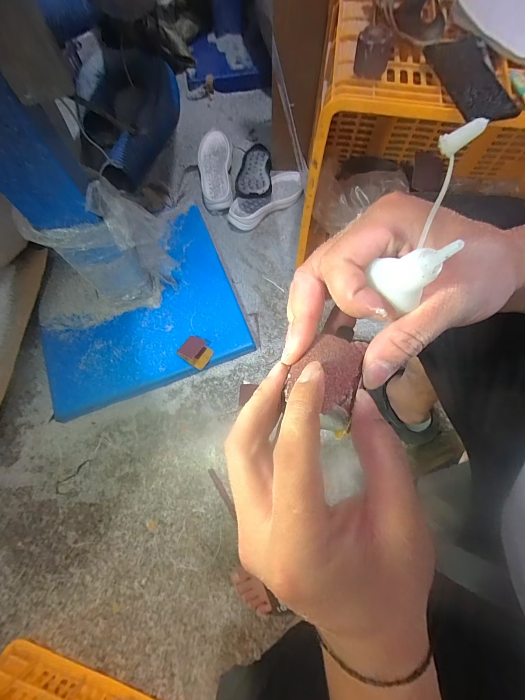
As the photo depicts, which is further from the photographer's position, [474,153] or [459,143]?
[474,153]

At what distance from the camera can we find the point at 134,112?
1.101 m

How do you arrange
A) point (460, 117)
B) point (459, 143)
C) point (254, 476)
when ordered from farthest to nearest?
point (460, 117) > point (254, 476) > point (459, 143)

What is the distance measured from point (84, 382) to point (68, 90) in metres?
0.572

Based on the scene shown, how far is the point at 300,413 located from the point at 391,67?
0.600 metres

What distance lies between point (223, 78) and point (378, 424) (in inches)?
55.42

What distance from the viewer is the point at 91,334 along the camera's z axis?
0.786m

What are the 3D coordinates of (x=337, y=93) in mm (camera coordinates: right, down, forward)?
(109, -374, 450)

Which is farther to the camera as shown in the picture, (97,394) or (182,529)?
(97,394)

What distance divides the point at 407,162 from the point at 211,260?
662mm

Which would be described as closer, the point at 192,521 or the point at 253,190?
the point at 192,521

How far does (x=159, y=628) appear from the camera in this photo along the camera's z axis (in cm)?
62.5

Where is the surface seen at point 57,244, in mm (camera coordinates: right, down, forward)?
(-362, -186, 545)

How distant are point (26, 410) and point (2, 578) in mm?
353

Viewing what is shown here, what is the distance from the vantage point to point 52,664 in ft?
1.963

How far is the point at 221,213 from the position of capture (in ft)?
3.140

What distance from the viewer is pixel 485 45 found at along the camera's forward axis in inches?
18.36

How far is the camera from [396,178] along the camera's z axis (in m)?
0.823

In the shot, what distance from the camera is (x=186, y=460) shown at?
0.723 metres

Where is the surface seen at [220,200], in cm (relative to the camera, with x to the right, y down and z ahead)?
(-12.3, -44.4, 91.5)

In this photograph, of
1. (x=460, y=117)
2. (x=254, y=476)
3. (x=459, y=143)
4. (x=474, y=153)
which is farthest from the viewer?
(x=474, y=153)

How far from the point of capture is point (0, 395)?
0.754 m

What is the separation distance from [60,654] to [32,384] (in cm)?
57.3
